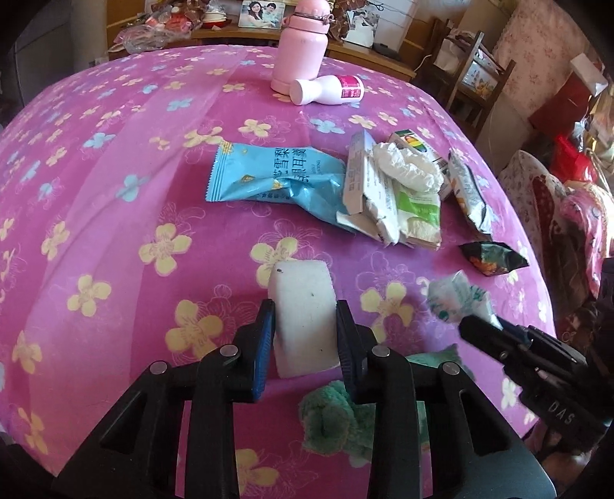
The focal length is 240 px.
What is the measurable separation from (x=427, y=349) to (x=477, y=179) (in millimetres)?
347

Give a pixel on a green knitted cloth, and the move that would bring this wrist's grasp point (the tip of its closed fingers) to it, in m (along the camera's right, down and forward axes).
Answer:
[338,415], offset (0.015, 0.036, -0.047)

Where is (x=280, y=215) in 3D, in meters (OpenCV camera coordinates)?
(-0.018, -0.028, 0.184)

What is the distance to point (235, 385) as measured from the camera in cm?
6.6

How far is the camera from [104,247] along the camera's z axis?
13.5 centimetres

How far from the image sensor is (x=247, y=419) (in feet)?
0.35

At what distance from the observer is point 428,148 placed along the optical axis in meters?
0.26

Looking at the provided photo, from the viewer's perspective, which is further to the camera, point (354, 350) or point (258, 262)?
point (258, 262)

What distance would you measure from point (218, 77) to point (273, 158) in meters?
0.28

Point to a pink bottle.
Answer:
(301, 46)

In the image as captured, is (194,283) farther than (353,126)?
No

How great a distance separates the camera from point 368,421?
82mm

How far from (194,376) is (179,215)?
0.435 feet

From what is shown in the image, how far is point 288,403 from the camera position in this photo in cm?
11.8

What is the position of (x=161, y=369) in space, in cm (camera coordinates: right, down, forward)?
(-5.0, 4.2, 6.5)

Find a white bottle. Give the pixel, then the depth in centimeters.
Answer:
(330,89), 27.5 centimeters

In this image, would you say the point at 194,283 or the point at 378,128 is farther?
the point at 378,128

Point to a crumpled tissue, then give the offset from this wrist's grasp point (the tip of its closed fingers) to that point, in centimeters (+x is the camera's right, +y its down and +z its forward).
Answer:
(407,165), offset (8.9, -10.8, 4.9)

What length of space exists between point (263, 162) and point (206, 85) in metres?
0.25

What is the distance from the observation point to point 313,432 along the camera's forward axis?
81 mm

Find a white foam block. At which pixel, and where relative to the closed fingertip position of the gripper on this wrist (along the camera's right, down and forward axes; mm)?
[305,307], offset (1, -8, -20)

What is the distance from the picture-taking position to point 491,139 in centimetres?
111.1

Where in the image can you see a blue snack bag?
[269, 177]
